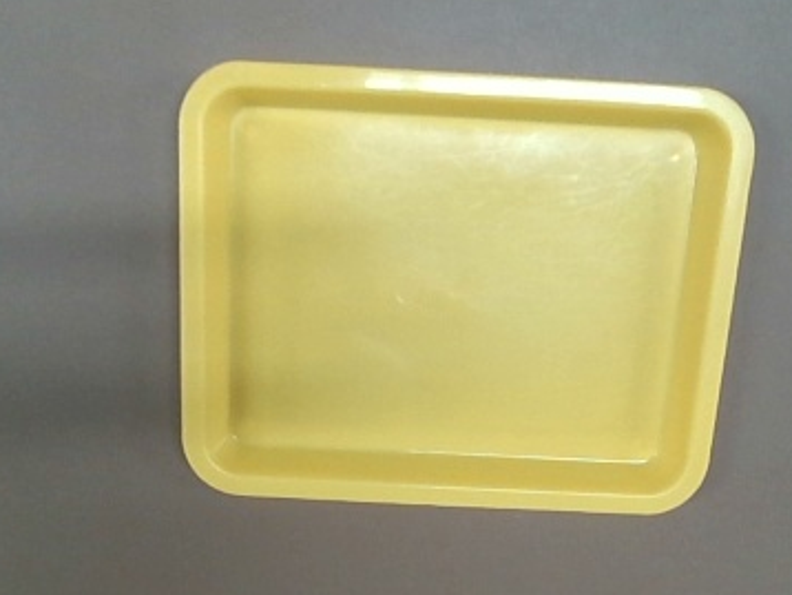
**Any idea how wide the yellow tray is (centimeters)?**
Best guess: 33.0 cm.

